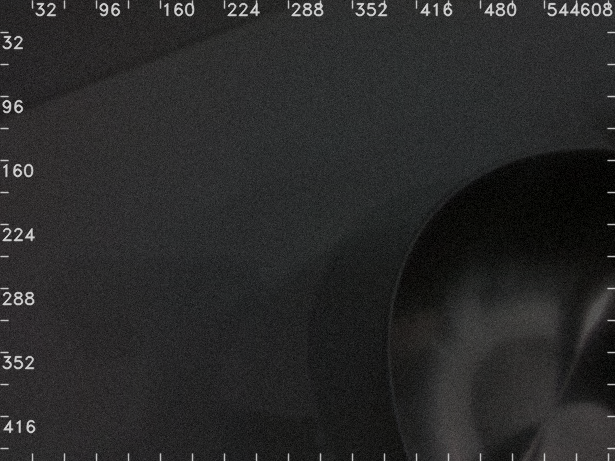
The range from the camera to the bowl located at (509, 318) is 0.309 metres.
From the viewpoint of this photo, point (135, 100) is 0.359 metres away.
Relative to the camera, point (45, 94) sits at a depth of 0.344 metres.
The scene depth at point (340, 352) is 0.303 metres.
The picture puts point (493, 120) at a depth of 0.374 metres.
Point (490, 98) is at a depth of 0.381 metres.
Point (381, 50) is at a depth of 0.393 metres.
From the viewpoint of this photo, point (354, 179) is 0.347 metres away.
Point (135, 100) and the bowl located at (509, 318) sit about 0.250 metres from each other.
